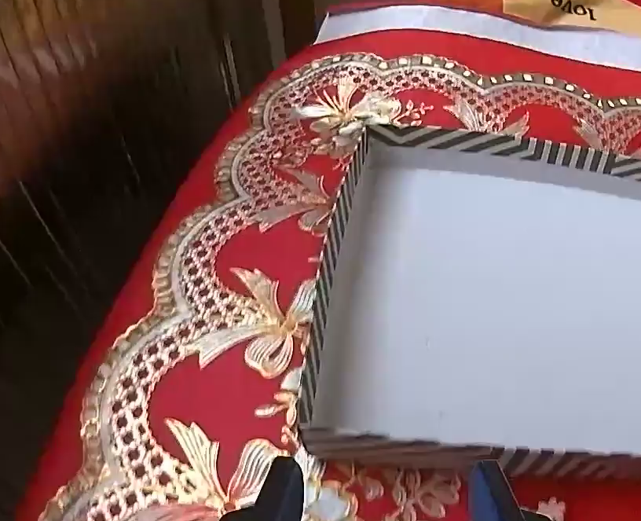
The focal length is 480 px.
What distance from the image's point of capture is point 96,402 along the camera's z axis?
241mm

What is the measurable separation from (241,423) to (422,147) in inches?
8.65

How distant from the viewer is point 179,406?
234mm

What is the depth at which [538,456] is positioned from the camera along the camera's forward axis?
162mm

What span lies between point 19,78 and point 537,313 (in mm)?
404

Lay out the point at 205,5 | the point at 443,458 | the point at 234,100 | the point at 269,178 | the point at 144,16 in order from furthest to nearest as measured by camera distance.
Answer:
the point at 234,100 → the point at 205,5 → the point at 144,16 → the point at 269,178 → the point at 443,458

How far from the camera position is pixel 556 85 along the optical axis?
1.245ft

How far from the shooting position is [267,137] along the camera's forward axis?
394 millimetres

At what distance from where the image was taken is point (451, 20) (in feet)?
1.393

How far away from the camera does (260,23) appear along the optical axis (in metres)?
0.686

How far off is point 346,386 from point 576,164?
0.755 ft

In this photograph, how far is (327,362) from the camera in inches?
8.85

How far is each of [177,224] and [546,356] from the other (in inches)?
10.01

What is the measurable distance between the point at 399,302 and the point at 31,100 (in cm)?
32.8

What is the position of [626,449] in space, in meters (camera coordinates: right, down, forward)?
(0.148, 0.087, 0.187)

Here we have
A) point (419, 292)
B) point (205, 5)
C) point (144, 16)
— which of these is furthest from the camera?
point (205, 5)

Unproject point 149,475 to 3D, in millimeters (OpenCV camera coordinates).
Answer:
(-86, 100, 209)

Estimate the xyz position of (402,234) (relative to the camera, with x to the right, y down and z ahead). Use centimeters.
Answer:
(5.0, -1.7, 29.9)

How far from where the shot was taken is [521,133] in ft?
1.185

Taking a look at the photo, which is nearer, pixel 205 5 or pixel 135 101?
pixel 135 101

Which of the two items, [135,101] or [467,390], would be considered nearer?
[467,390]

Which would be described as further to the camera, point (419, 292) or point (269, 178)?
point (269, 178)

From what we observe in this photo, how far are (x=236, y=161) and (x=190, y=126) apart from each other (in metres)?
0.242
